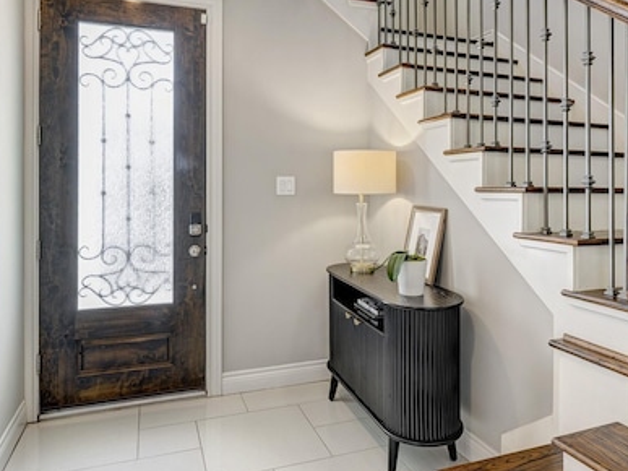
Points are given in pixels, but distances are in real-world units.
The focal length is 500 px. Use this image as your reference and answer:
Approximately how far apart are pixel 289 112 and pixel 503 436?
6.94 ft

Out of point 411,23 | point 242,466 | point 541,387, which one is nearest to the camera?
point 541,387

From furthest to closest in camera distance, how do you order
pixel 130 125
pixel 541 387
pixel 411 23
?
pixel 411 23, pixel 130 125, pixel 541 387

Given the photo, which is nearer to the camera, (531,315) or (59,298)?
(531,315)

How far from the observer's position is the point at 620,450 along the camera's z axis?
136 cm

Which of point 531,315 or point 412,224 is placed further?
point 412,224

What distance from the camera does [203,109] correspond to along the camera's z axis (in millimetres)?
2964

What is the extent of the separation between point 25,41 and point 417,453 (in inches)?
114

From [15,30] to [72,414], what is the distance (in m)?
2.05

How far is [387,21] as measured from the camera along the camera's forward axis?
3380mm

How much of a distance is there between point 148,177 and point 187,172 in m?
0.22

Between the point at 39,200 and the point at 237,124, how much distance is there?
1.15 metres

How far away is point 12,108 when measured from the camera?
2477 millimetres

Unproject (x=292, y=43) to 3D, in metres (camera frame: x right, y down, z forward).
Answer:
(-0.13, -1.22, 3.10)

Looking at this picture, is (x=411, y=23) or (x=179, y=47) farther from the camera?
(x=411, y=23)

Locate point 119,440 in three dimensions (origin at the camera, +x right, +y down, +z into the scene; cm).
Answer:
(-96, 101, 267)

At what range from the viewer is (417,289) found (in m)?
2.36

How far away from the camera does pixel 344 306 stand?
286cm

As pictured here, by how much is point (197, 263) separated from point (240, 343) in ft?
1.85

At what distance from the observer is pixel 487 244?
2239mm

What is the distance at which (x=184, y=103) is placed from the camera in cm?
293

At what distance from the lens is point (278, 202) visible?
317 centimetres

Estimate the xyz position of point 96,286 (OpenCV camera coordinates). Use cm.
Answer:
(-121, 27, 291)
